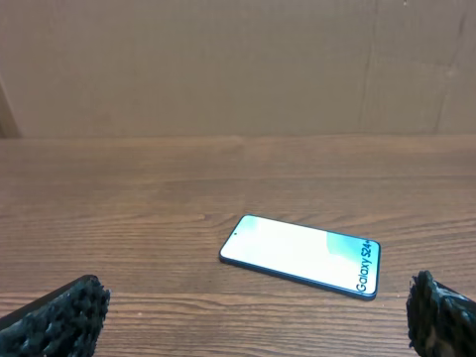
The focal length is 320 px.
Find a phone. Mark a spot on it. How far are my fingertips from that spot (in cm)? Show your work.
Where the fingertips would meet: pixel (258, 293), depth ~ 9.5 cm
Phone: pixel (325, 259), depth ~ 32.2 cm
Forward = object depth - fingertip depth = 32.2 - 9.5 = 22.7 cm
Right of the fingertips ~ 6.5 cm
Down from the fingertips ~ 4.6 cm
Total distance = sqrt(forward**2 + right**2 + down**2) = sqrt(22.7**2 + 6.5**2 + 4.6**2) = 24.1 cm
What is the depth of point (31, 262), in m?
0.340
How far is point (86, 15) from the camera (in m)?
0.533
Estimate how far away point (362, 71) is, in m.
0.564
